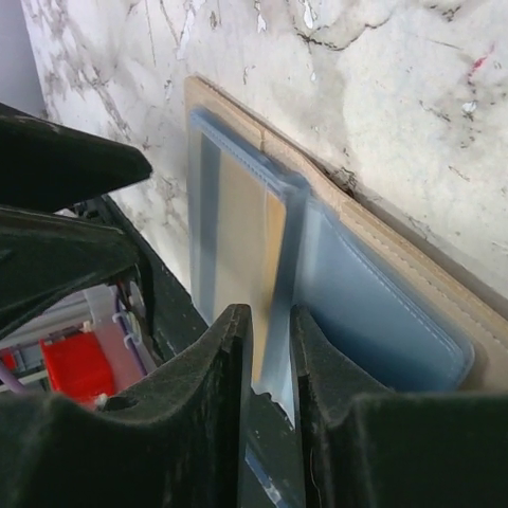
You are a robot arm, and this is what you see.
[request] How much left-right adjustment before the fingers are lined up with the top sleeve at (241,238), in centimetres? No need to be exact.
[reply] 1 to the left
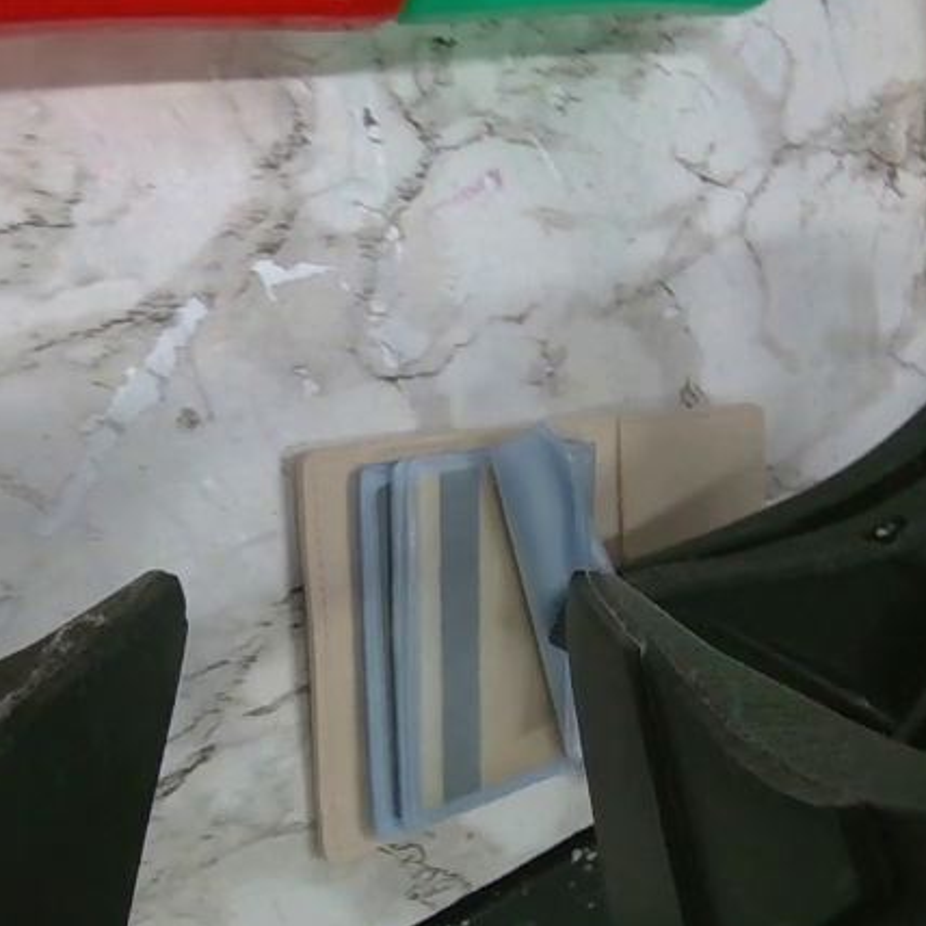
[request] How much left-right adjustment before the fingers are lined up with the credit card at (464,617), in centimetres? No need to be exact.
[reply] 2 to the right
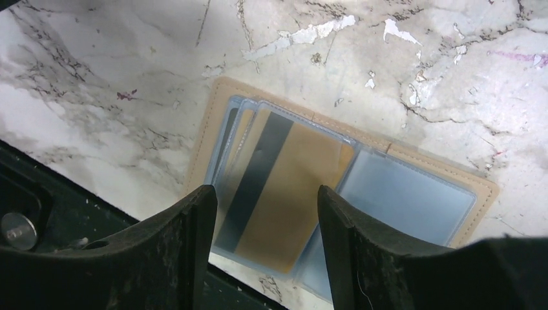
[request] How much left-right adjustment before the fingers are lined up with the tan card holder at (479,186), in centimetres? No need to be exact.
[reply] 11 to the right
